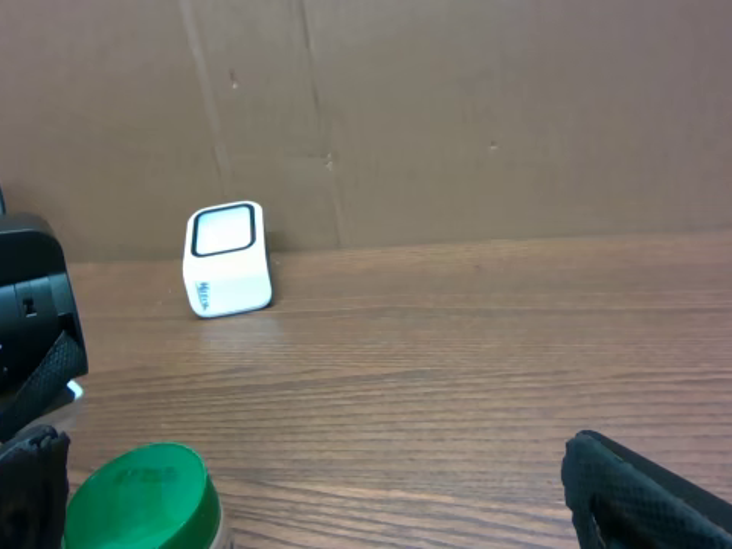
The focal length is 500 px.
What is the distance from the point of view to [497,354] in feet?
1.36

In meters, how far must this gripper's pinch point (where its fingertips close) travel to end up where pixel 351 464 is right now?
0.25

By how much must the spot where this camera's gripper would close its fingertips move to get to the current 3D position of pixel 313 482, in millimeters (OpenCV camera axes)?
(-27, 99, 222)

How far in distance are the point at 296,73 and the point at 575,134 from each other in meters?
0.32

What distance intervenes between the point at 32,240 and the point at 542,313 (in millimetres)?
406

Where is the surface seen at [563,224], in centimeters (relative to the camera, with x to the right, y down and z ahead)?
(22.9, -5.8, 59.5)

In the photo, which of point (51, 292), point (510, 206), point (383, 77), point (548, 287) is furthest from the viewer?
point (510, 206)

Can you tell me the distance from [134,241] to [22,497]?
2.304ft

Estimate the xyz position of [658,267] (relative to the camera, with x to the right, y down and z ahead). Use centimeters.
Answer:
(28.7, -0.7, 50.8)

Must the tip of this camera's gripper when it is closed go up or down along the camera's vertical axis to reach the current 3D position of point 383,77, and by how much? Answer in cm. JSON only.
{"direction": "up", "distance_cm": 25.5}

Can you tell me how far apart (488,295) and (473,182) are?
0.15 m

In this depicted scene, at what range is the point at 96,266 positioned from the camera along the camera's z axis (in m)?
0.71

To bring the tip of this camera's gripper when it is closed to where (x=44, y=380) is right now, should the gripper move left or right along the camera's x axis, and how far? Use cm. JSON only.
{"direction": "left", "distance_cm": 11.2}

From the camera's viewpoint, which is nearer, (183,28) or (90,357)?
(90,357)

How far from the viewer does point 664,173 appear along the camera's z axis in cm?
55.3

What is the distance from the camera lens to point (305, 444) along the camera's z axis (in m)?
0.35

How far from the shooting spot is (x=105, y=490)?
22.2 centimetres

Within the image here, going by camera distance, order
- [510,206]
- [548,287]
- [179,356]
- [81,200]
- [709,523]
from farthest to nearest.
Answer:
[81,200]
[510,206]
[548,287]
[179,356]
[709,523]

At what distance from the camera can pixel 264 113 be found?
59.2 centimetres

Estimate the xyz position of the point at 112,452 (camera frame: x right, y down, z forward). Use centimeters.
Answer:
(-19.2, 13.4, 35.9)

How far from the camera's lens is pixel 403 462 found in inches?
12.77

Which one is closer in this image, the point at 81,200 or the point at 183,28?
the point at 183,28

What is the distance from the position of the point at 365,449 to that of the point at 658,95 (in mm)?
460

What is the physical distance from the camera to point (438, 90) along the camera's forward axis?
551 millimetres

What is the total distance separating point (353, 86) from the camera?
22.12 inches

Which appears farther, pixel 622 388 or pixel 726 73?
pixel 726 73

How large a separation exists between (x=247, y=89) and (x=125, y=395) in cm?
37.3
